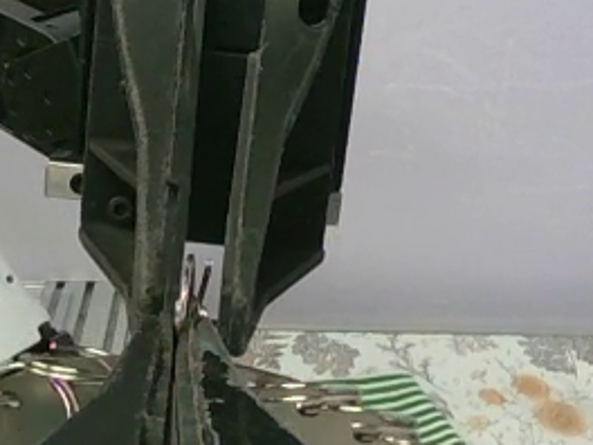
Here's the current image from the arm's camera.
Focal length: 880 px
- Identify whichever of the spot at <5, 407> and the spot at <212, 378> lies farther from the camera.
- That would be the spot at <5, 407>.
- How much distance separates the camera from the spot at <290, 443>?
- 92 millimetres.
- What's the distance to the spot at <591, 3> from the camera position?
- Close to 762 millimetres.
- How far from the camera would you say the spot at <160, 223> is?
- Maybe 163 millimetres.
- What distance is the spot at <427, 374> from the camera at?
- Looks like 774 millimetres.
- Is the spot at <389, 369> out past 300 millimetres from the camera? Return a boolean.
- True
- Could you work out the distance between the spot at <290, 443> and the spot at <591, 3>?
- Straight line: 741 millimetres.
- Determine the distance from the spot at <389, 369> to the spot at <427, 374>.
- About 32 millimetres apart.
